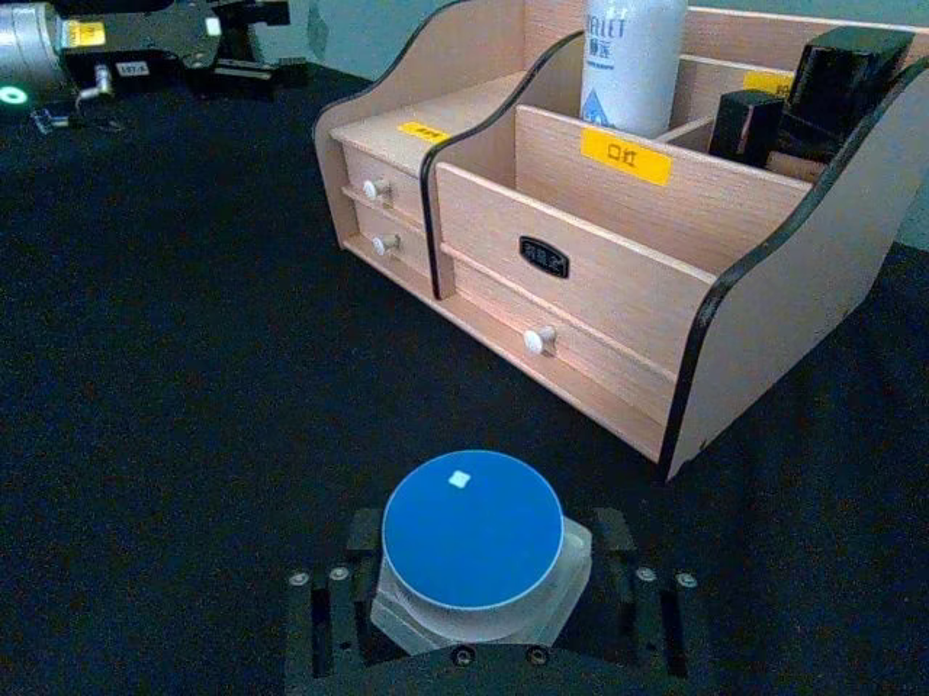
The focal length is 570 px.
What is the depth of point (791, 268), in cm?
21.3
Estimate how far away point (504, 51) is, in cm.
41.9
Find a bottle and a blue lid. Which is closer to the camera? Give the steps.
Bottle: at (633, 35), depth ≈ 24.7 cm
Blue lid: at (472, 521), depth ≈ 16.7 cm
Depths: 16.7 < 24.7
Closer: blue lid
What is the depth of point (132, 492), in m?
0.257
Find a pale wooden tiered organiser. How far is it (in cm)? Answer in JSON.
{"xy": [694, 289], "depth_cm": 19.9}
